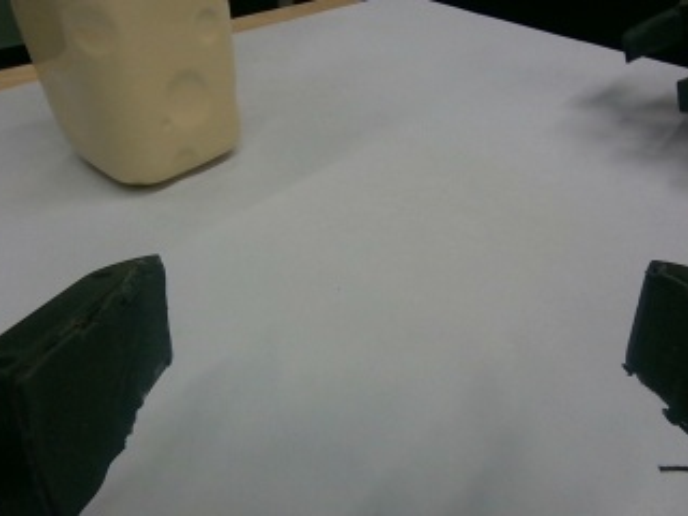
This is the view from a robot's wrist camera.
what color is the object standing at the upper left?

It's a pale yellow or cream color.

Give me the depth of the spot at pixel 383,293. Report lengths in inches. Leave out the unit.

8.4

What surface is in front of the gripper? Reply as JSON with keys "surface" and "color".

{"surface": "flat tabletop or sheet", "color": "white"}

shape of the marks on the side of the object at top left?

Round, shallow dimples

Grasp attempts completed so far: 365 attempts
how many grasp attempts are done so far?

365 grasp attempts have been completed so far.

